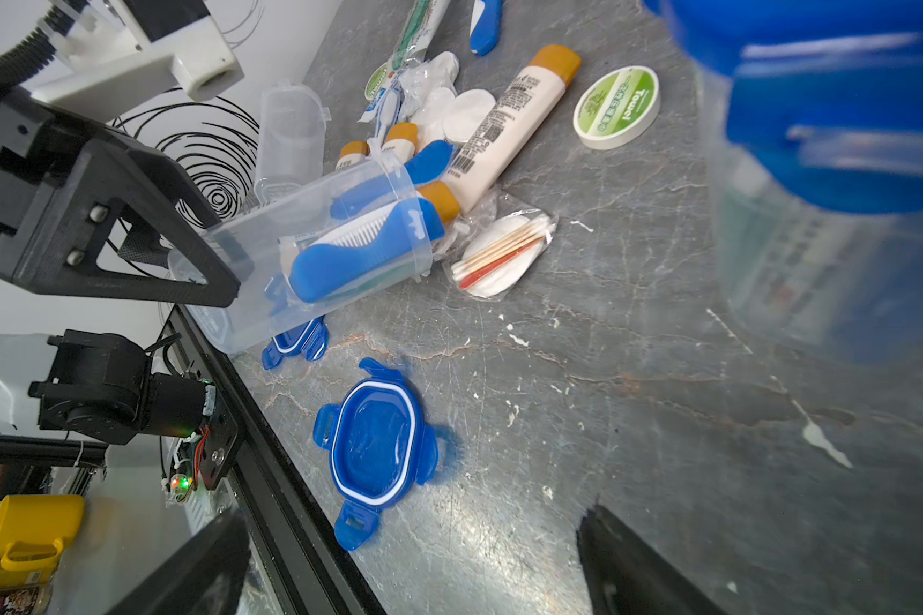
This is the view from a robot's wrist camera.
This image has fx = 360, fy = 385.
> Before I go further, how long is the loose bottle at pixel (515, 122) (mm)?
116 mm.
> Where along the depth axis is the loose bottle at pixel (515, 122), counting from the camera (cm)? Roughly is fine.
24 cm.
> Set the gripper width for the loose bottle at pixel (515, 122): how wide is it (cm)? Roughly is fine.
3 cm.
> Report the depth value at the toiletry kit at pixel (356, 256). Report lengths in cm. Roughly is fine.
21 cm.
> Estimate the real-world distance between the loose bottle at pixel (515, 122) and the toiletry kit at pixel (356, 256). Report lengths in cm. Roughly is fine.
14 cm.
